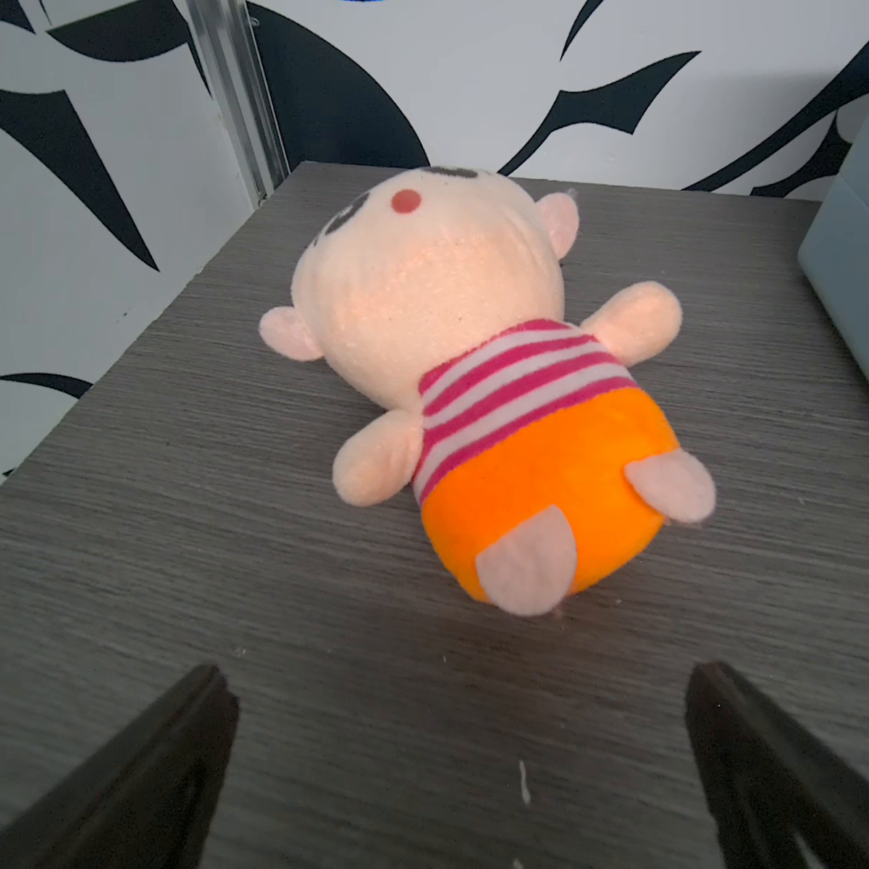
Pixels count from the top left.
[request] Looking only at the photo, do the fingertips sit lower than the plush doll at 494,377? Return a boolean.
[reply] True.
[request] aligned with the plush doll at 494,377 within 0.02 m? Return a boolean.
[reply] False
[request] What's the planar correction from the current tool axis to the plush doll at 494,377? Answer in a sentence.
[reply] The in-plane displacement from the gripper axis to the plush doll at 494,377 amounts to 1.6 cm to the right and 2.8 cm up.
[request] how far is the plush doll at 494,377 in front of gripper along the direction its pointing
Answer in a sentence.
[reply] Only counting the approach direction, the plush doll at 494,377 is forward of the fingertip plane by 8.7 cm.
